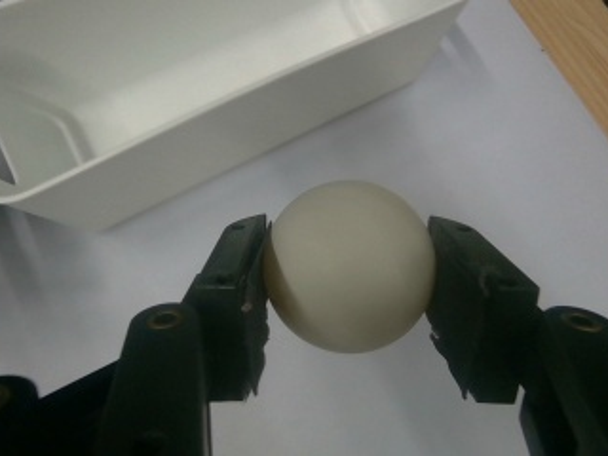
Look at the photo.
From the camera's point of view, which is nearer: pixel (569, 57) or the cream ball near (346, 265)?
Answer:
the cream ball near (346, 265)
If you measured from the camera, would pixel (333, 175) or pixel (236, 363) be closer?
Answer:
pixel (236, 363)
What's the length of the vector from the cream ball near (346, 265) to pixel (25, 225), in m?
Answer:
approx. 0.265 meters
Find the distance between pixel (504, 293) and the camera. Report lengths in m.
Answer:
approx. 0.071 meters
